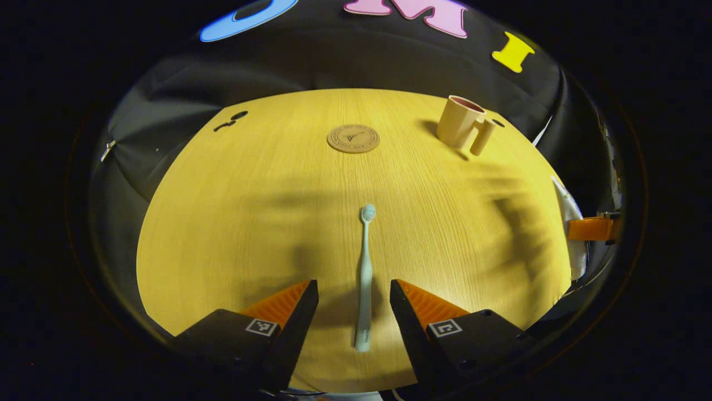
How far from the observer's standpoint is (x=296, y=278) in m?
0.16

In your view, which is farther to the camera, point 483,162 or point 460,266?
point 483,162

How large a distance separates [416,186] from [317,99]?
38.1 centimetres

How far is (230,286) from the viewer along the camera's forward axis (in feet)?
0.46

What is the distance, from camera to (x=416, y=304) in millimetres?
96

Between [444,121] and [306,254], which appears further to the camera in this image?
[444,121]

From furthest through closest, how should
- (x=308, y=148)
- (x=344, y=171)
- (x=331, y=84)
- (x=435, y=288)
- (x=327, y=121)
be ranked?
1. (x=331, y=84)
2. (x=327, y=121)
3. (x=308, y=148)
4. (x=344, y=171)
5. (x=435, y=288)

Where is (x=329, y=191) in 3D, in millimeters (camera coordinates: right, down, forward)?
(-32, -18, 222)

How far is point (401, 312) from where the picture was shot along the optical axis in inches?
4.01

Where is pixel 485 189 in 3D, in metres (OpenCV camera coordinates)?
(0.213, -0.027, 0.232)

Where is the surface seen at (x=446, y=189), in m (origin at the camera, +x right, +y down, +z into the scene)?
(0.133, -0.024, 0.230)

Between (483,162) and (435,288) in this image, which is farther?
(483,162)

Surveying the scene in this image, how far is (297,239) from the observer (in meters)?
0.18

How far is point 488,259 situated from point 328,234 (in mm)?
203

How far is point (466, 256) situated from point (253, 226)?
0.26 m

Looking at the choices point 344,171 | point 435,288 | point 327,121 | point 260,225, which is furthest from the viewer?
point 327,121

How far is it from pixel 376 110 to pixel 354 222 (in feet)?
1.07

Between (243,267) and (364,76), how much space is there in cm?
59.3

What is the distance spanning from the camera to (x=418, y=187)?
230 millimetres

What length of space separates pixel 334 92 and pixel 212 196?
0.46m

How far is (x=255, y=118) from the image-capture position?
341 millimetres

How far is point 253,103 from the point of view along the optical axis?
0.40 metres

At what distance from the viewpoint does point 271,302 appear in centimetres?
9.6
